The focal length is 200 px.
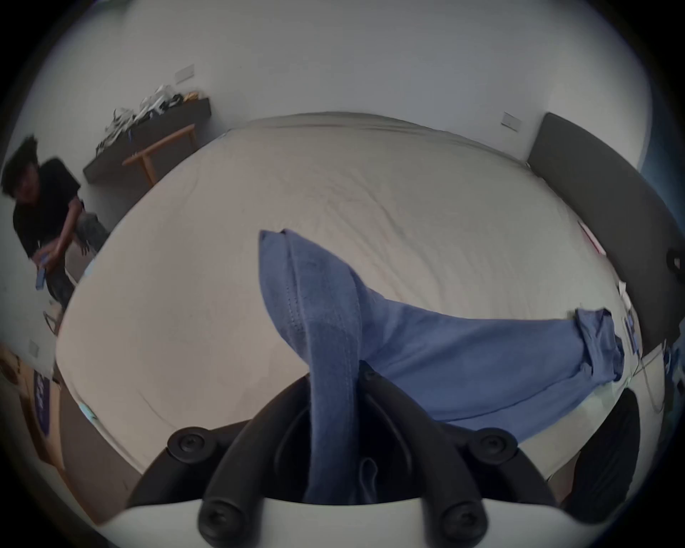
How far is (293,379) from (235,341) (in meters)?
0.081

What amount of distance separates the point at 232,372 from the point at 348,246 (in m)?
0.223

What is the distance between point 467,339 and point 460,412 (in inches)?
3.15

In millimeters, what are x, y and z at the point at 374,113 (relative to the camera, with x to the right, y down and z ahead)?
(190, -959, 946)

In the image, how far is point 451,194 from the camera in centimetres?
41.8

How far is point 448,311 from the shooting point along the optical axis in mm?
233

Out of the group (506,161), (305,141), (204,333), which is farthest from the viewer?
(506,161)

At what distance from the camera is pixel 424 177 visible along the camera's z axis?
1.514 feet

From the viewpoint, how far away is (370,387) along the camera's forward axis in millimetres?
76

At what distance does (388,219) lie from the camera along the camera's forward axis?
0.335 m

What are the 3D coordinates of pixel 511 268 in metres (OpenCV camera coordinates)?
(0.307, -0.011, 0.285)

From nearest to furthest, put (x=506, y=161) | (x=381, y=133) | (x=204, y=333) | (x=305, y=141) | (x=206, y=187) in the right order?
1. (x=204, y=333)
2. (x=206, y=187)
3. (x=305, y=141)
4. (x=381, y=133)
5. (x=506, y=161)

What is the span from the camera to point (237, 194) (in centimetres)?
37.9

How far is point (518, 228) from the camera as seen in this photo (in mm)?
369

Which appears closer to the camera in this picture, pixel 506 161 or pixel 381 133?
pixel 381 133

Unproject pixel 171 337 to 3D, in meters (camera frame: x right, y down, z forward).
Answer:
(-0.225, 0.082, 0.196)

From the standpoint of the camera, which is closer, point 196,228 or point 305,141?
point 196,228

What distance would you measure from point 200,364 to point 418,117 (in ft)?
4.711

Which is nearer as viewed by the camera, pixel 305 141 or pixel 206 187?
pixel 206 187

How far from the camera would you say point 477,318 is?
227 millimetres

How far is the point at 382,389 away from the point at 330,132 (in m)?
0.869

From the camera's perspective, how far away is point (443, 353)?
0.560 ft

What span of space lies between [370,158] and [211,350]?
574 mm
